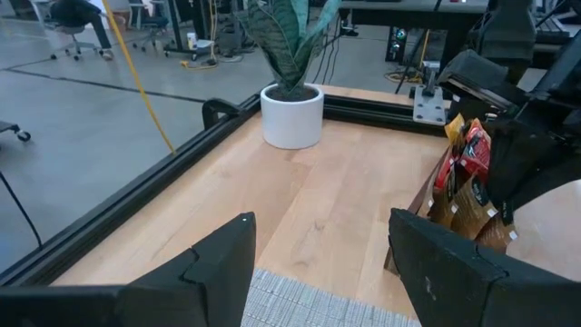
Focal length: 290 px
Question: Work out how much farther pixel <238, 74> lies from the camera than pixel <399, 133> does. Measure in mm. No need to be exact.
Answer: 3137mm

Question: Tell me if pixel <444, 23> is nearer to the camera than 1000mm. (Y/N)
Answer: Y

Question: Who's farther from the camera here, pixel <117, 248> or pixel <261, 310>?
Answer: Pixel <117, 248>

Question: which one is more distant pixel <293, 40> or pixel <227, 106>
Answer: Pixel <227, 106>

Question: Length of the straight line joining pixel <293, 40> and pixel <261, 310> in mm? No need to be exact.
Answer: 312mm

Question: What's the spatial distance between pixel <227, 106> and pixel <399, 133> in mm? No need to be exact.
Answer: 293mm

